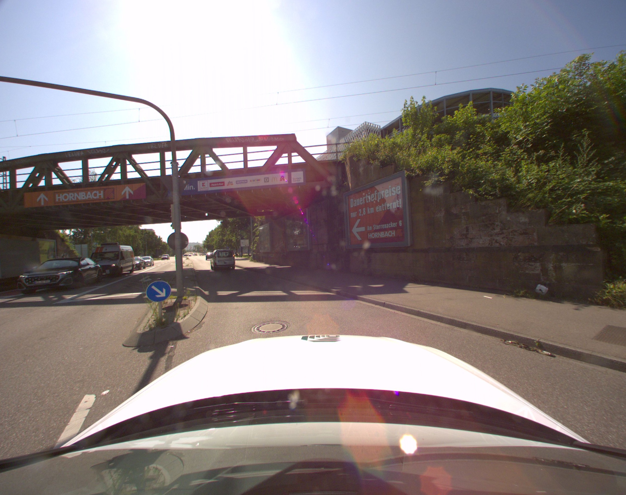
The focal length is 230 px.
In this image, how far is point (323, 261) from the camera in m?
14.8

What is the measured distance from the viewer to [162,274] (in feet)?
69.5

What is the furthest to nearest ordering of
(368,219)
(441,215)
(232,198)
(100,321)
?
(232,198), (368,219), (441,215), (100,321)

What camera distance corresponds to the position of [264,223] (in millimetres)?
25927

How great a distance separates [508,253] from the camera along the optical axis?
6.24m

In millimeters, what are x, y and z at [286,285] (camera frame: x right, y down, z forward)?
(-1429, 1776, 10693)

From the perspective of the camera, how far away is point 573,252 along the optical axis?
5188 millimetres

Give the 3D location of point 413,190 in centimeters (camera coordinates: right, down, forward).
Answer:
(363, -208, 885)

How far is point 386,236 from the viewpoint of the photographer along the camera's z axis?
976 centimetres

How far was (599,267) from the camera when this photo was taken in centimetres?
485

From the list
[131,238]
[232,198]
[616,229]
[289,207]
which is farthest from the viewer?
[131,238]

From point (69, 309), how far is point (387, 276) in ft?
37.7

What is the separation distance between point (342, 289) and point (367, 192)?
475 centimetres

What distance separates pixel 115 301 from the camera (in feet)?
29.0

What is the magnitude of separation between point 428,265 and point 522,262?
271 cm

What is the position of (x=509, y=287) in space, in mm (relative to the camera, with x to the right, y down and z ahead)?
(5059, 1086, 6165)

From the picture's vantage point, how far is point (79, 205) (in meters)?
15.7

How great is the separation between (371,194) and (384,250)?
8.27 feet

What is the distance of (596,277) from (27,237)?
44.2 metres

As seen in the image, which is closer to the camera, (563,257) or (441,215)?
(563,257)

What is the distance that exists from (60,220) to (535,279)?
30006 millimetres

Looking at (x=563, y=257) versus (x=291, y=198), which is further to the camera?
(x=291, y=198)

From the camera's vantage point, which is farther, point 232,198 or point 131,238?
point 131,238
